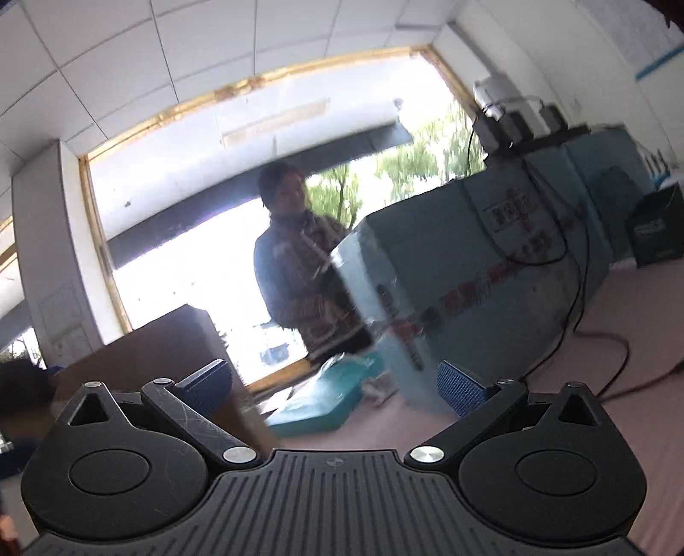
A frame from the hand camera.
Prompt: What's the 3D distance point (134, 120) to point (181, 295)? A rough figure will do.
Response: Straight line: 198cm.

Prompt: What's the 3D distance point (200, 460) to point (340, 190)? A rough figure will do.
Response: Straight line: 389cm.

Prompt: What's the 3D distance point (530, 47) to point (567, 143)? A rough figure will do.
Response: Straight line: 218cm.

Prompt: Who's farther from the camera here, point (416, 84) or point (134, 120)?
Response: Point (416, 84), I'd say.

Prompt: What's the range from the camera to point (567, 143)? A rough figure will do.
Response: 47cm, roughly.

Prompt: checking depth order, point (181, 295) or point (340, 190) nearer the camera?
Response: I'd say point (181, 295).

